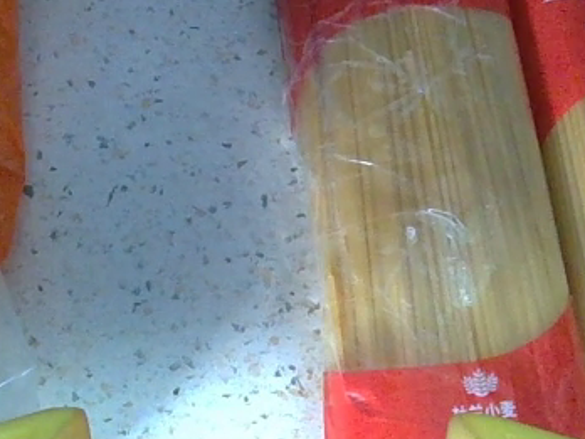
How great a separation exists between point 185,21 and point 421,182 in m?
0.097

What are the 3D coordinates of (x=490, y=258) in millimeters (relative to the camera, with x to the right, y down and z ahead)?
(57, 11, 193)

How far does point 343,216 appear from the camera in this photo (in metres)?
0.192

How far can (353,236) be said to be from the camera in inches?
7.50

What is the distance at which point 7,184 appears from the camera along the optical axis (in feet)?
0.593

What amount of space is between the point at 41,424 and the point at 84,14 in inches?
6.51

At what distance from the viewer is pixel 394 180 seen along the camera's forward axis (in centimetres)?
19.5

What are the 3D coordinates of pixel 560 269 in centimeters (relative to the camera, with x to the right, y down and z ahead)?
(8.2, 1.5, 20.5)

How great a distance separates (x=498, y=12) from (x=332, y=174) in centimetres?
8.3

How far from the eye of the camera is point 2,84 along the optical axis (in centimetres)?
18.1

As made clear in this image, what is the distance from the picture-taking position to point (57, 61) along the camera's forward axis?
20.6 cm

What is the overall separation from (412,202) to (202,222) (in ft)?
0.211

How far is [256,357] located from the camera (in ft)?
0.648

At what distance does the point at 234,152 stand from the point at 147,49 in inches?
1.79

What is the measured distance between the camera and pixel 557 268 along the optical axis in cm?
20.3

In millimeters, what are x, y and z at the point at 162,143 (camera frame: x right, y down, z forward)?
(-42, -24, 208)

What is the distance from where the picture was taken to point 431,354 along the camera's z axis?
182mm

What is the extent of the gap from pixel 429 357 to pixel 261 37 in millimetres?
121
